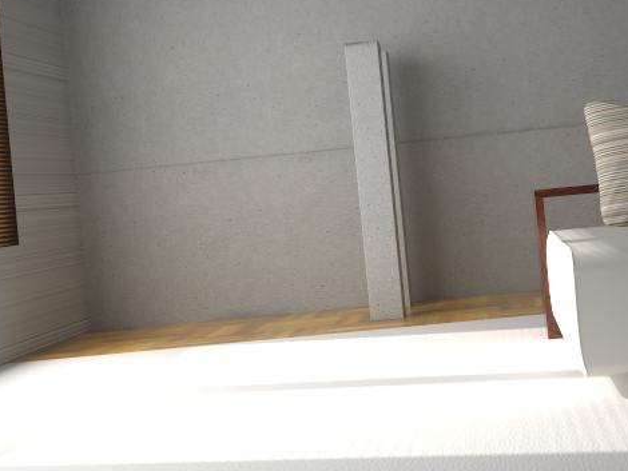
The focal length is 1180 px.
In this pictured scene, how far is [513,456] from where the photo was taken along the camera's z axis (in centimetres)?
337

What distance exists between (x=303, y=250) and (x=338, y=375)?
3007 millimetres

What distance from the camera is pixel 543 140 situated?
7.89 metres

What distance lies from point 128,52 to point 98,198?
1.03 metres

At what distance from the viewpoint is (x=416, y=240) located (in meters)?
8.06

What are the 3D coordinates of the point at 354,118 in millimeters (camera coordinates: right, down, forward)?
(246, -710, 7124)

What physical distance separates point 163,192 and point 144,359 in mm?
2010

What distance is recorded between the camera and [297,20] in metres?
8.10

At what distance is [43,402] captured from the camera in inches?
214

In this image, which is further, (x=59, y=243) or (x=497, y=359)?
(x=59, y=243)

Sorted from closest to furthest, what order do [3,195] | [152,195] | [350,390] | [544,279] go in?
[350,390], [544,279], [3,195], [152,195]

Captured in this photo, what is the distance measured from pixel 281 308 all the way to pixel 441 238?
3.95ft

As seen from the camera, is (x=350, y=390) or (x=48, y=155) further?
(x=48, y=155)

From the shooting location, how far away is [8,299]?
7.13 m

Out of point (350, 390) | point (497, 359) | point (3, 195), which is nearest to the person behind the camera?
point (350, 390)

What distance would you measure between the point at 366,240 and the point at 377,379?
223cm

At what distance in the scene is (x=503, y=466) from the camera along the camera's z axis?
328 centimetres

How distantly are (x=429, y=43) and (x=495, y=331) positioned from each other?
8.59 ft

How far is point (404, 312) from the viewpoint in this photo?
719cm

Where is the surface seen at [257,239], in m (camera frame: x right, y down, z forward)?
(-0.38, 0.02, 8.22)

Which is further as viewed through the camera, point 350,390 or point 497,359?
point 497,359

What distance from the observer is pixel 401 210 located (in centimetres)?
772

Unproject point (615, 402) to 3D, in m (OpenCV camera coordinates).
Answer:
(1.02, 0.57, 3.95)
